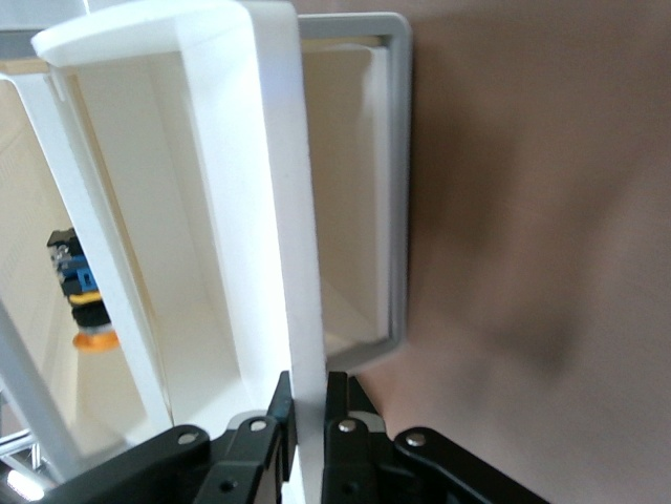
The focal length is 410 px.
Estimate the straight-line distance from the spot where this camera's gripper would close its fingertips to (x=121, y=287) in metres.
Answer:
0.144

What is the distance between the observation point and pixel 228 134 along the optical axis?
172 mm

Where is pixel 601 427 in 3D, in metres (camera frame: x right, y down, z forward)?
(0.147, 0.096, 0.225)

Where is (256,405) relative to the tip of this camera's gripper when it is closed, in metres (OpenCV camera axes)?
(-0.051, 0.049, 0.137)

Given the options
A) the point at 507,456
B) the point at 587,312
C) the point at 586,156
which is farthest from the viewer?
the point at 507,456

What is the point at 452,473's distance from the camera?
96mm

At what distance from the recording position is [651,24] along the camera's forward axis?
6.35 inches

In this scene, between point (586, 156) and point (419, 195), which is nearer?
point (586, 156)

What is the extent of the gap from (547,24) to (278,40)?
164 millimetres

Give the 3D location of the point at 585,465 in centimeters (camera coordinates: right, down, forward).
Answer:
(14.8, 12.5, 24.1)

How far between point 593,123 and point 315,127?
0.199 meters

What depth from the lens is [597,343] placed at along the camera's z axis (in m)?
0.215

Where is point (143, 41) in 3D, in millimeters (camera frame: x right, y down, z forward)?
(-83, -91, 170)

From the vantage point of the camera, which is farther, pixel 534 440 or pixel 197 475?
pixel 534 440

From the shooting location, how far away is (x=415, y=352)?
0.375 meters

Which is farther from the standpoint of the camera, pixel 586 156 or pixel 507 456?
pixel 507 456

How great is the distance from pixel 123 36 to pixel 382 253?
0.241 metres

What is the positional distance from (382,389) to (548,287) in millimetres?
270

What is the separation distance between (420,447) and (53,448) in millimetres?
256

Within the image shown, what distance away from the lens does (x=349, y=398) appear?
5.63 inches

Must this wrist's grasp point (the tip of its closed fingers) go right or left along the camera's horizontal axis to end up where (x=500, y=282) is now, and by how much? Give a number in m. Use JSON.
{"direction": "right", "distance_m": 0.116}

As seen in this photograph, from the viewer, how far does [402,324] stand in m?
0.380

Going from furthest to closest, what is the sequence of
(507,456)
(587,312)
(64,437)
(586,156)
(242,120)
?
(507,456)
(64,437)
(587,312)
(586,156)
(242,120)

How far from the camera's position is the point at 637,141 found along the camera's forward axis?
17.5 centimetres

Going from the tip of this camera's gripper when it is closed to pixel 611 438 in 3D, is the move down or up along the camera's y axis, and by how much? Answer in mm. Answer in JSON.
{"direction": "down", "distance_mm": 37}

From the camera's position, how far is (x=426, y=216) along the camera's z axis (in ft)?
1.031

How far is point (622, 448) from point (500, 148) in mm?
178
